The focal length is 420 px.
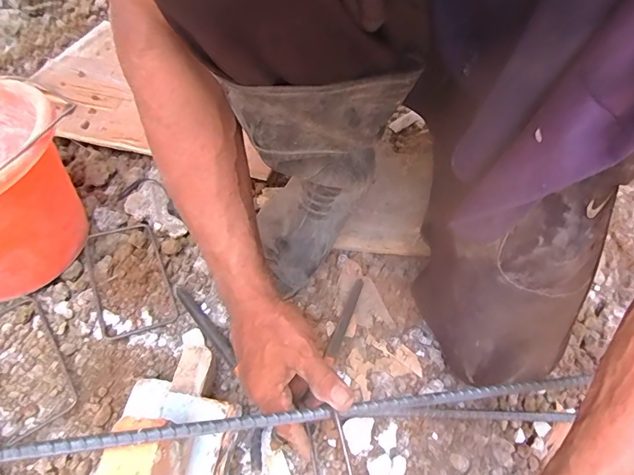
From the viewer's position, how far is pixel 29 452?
11.79 inches

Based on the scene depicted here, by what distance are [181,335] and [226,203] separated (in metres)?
0.200

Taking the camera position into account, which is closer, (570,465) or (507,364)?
(570,465)

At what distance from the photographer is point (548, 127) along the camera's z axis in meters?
0.210

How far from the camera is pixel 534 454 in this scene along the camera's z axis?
47.6cm

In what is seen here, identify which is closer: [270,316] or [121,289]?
[270,316]

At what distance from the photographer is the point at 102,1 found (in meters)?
0.858

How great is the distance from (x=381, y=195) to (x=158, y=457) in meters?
0.434

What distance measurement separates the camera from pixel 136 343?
47.3 centimetres

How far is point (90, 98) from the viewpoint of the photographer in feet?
2.291

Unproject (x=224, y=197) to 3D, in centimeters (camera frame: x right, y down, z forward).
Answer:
(-7.9, -3.4, 36.3)

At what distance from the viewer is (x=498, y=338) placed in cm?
42.1

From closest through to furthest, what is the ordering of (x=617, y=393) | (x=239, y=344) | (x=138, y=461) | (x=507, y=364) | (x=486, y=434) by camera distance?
(x=617, y=393) → (x=138, y=461) → (x=239, y=344) → (x=507, y=364) → (x=486, y=434)

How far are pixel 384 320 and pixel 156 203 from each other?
33.7 cm

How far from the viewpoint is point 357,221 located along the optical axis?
23.38 inches

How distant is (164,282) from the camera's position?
51.8 cm

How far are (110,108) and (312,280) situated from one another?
0.444 meters

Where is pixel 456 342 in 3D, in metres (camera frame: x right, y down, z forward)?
(0.154, 0.115, 0.456)

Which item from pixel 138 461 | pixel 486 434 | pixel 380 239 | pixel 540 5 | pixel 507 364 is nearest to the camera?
pixel 540 5

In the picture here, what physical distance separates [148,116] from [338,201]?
0.239 meters

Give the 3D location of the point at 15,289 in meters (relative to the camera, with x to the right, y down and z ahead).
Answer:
(-0.332, 0.058, 0.478)

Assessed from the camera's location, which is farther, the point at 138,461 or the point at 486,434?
the point at 486,434

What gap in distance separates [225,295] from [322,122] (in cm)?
17.7
